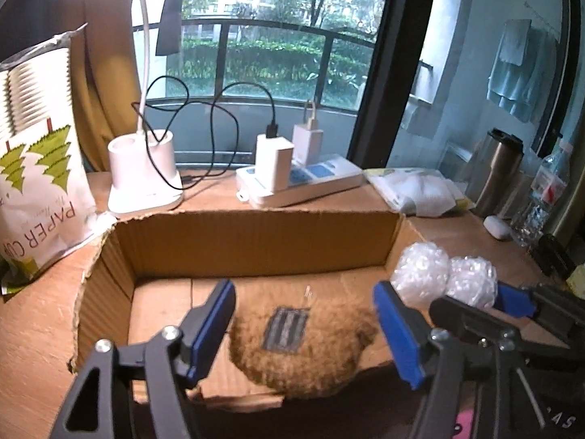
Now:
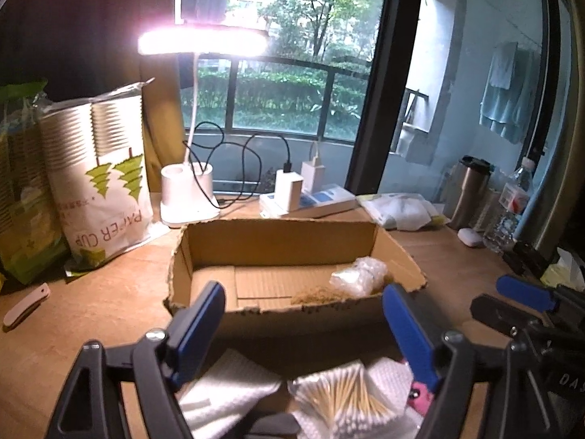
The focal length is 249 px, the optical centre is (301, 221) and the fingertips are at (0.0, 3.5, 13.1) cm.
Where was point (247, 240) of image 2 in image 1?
[205, 242]
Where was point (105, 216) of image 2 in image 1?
[26, 216]
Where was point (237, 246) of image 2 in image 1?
[194, 249]
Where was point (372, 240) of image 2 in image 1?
[392, 236]
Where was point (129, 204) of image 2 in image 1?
[54, 196]
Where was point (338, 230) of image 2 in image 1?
[343, 223]
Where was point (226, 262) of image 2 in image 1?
[180, 273]
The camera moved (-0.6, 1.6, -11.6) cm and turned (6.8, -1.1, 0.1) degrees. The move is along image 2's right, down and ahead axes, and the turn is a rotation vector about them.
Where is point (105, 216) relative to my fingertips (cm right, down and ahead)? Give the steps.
Match in image 1: (26, 216)
Lens distortion: too large to triangulate
Depth ≈ 23.8 cm
Right of the camera ≈ -24.4 cm
Down from the camera ≈ -0.6 cm
From the fingertips = (right, down, depth) − fingertips = (-24.4, -0.6, 23.8) − (0.0, 3.5, 13.1) = (-24.4, -4.1, 10.7) cm
Is that point where the fingertips would close? no
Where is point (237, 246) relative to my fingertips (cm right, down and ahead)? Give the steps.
Match in image 1: (194, 249)
Lens distortion: too large to triangulate
Depth ≈ 30.3 cm
Right of the camera ≈ -8.0 cm
Down from the camera ≈ 3.1 cm
From the fingertips = (right, down, depth) − fingertips = (-8.0, 3.1, 30.3) − (0.0, 3.5, 13.1) = (-8.0, -0.4, 17.2) cm
Is that point where the fingertips would close? no
